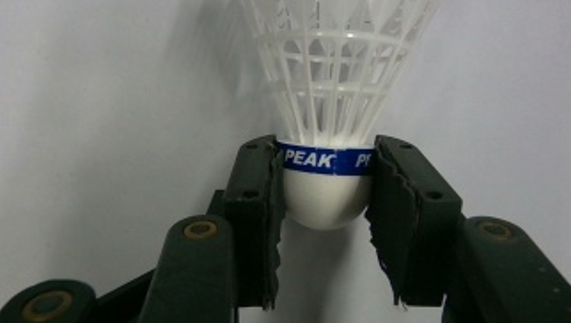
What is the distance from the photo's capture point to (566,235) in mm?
125

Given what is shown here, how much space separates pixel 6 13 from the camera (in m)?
0.125

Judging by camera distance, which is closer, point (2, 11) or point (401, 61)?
point (401, 61)

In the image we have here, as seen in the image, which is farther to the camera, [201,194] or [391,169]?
[201,194]

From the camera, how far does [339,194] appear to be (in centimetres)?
9.2

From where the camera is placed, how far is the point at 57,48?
0.124 meters

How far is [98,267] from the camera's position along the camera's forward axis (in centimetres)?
11.7

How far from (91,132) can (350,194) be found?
0.084 metres

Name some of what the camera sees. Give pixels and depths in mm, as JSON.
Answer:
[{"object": "white plastic shuttlecock", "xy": [330, 77], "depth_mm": 83}]

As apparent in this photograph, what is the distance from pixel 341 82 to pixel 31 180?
0.329 feet

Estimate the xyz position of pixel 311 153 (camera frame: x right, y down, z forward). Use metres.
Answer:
(0.006, -0.002, 0.090)

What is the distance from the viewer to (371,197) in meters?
0.096

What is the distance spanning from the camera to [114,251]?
0.117 meters

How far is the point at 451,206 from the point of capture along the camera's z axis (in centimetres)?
7.2

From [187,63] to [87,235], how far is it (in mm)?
62

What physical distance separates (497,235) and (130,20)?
12.3 centimetres

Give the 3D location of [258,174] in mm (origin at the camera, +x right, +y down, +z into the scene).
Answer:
(-6, 3, 82)
